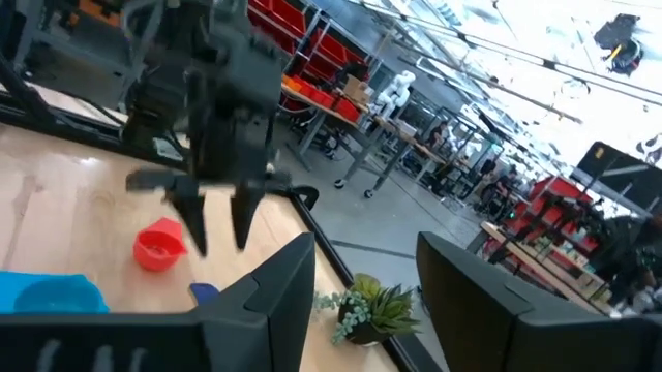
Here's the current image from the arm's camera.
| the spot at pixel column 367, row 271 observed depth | 8.7 ft |
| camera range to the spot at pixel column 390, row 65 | 17.6 ft |
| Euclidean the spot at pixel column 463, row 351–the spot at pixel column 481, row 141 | 18.2 ft |
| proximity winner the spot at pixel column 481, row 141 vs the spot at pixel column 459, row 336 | The spot at pixel column 459, row 336 |
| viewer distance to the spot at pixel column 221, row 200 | 2.2 ft |
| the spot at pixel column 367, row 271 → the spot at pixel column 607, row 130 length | 12.2 ft |
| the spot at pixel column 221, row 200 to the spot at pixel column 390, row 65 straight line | 17.2 ft |
